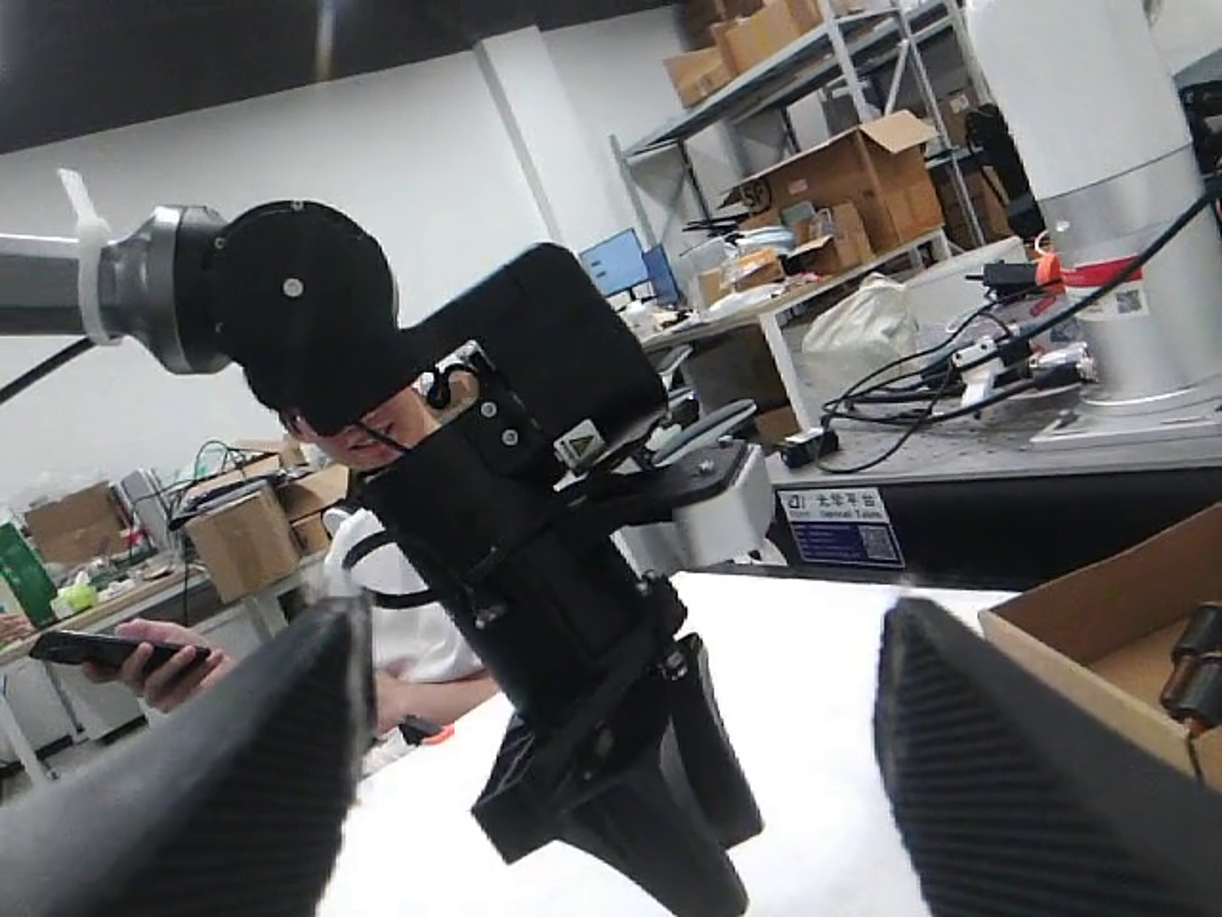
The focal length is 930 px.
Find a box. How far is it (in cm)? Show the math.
Position in the image: (243, 543)
Edges: (225, 502), (266, 584)
Apparent size = √((266 − 225)² + (584 − 502)²) = 92 px
Real size ≈ 20.9 cm
Distance from the camera = focal length × real size ÷ apparent size = 930 × 20.9 ÷ 92 = 211.3 cm
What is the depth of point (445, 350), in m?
0.29
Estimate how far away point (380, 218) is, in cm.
409.8
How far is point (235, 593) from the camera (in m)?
2.10
